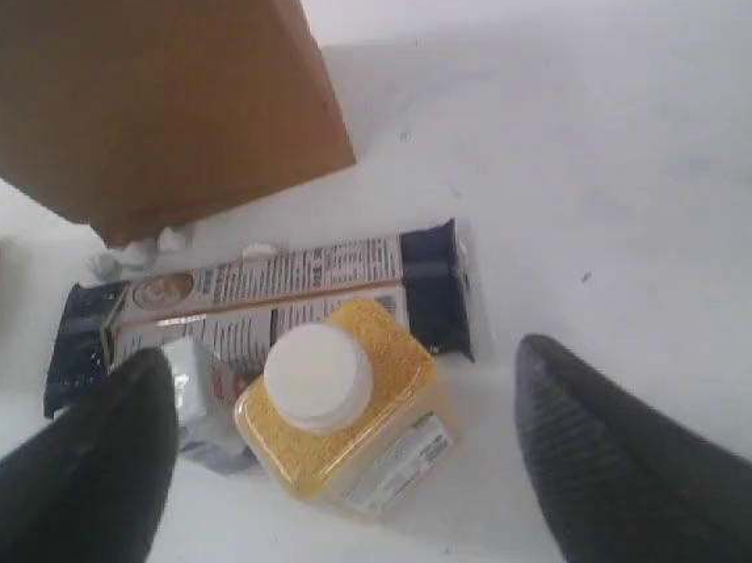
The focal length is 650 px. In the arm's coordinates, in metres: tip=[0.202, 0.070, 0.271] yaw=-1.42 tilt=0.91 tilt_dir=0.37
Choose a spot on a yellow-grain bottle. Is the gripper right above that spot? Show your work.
Yellow-grain bottle: at (345, 437)
Spot straight below the gripper: (459, 531)
Error right in the image ≈ -0.031 m
Error up in the image ≈ 0.023 m
Image right, in the arm's axes = (cos(yaw), sin(yaw)) = (cos(-1.42), sin(-1.42)) = (0.150, -0.989)
Image up, in the arm's axes = (-sin(yaw), cos(yaw)) = (0.989, 0.150)
Move = error right · image right + error up · image up = -0.031 · (0.150, -0.989) + 0.023 · (0.989, 0.150) = (0.018, 0.034) m
Target = tip + move = (0.202, 0.070) + (0.018, 0.034) = (0.220, 0.104) m
Distance to move = √(0.018² + 0.034²) = 0.038 m
Lined up (within 0.02 m)? 0.038 ≥ 0.02, so no
